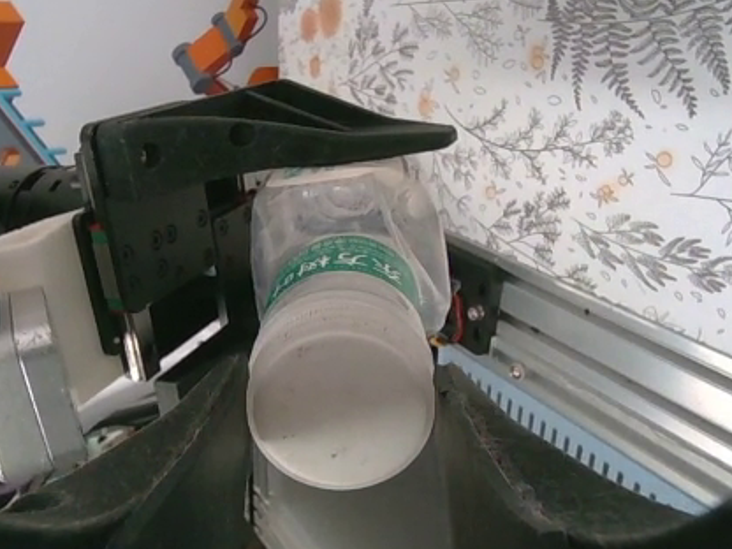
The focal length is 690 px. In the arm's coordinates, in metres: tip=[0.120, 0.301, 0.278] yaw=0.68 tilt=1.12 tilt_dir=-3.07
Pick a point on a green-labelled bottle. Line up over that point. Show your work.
Green-labelled bottle: at (347, 273)
Spot straight below the gripper: (345, 378)
Offset right in the image ≈ -0.018 m
Offset up in the image ≈ 0.017 m
Image right, in the arm's axes = (cos(yaw), sin(yaw)) = (cos(0.68), sin(0.68)) = (0.778, 0.629)
Image up, in the arm's axes = (-sin(yaw), cos(yaw)) = (-0.629, 0.778)
Move = offset right × image right + offset up × image up = -0.018 × (0.778, 0.629) + 0.017 × (-0.629, 0.778) = (-0.025, 0.002) m
Goal = tip + move = (0.120, 0.301) + (-0.025, 0.002) = (0.095, 0.303) m
Length of the move = √((-0.025)² + 0.002²) = 0.025 m
Lined up to begin with (within 0.02 m)? 0.025 ≥ 0.02, so no
